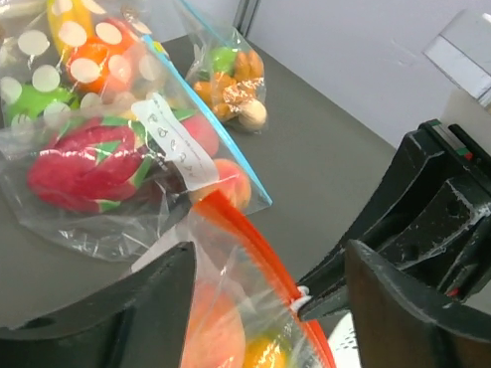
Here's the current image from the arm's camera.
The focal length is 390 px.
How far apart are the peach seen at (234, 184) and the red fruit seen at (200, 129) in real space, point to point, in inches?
2.9 in
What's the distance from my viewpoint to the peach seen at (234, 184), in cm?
The depth is 45.0 cm.
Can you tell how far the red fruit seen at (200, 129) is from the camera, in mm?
Close to 442 mm.
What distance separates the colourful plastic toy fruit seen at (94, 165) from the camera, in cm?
About 38.2 cm.
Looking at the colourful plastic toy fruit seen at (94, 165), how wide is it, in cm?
I'd estimate 11.6 cm.
